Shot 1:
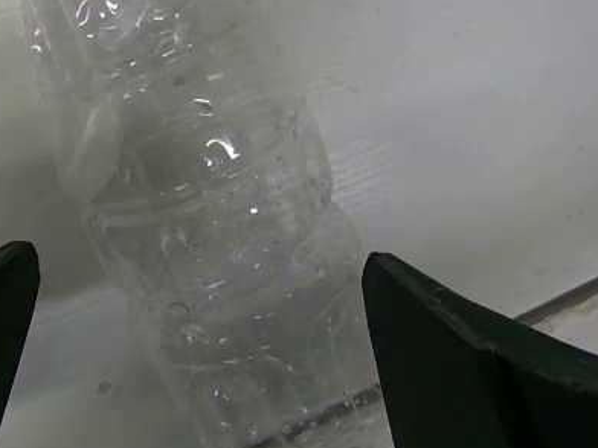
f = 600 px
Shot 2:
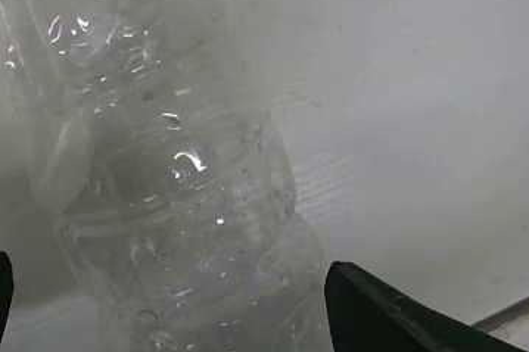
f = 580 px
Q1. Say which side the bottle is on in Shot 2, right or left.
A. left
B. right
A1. A. left

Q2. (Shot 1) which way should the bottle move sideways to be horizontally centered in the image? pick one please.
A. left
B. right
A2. B. right

